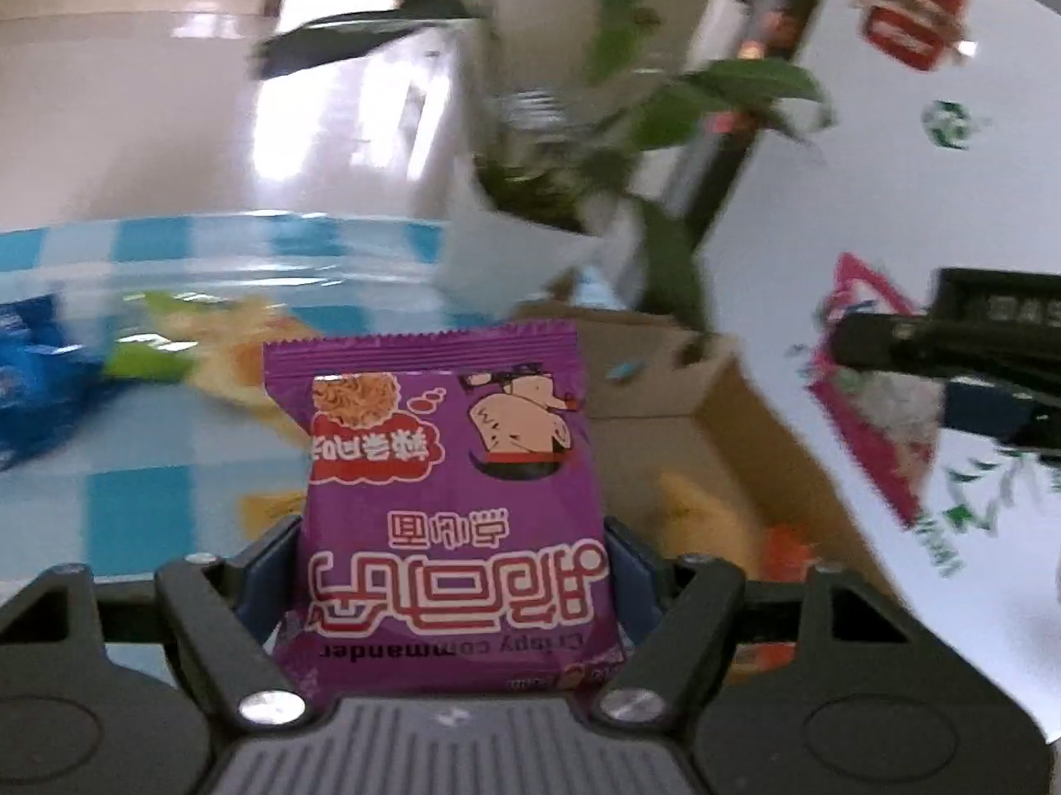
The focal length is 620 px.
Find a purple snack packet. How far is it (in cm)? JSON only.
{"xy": [452, 551], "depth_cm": 12.5}
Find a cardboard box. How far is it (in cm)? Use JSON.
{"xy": [699, 418], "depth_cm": 40.6}
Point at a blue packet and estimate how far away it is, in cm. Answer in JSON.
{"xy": [31, 381], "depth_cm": 23.5}
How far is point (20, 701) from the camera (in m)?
0.050
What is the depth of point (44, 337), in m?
0.250
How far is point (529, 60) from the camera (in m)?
0.666
